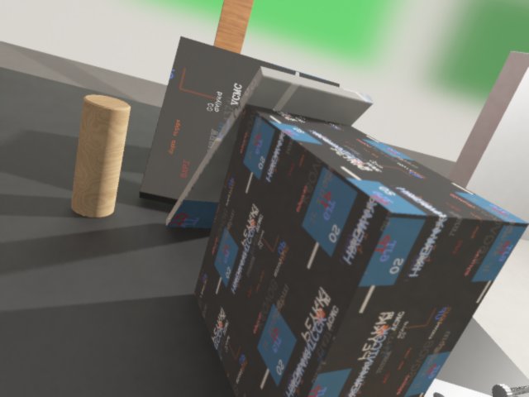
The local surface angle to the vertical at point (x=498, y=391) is 1 deg.
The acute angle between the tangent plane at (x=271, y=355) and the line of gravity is 0 deg.
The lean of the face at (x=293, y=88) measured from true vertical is 33 deg.
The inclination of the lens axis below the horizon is 22 deg.
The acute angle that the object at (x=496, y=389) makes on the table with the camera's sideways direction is 21 deg.
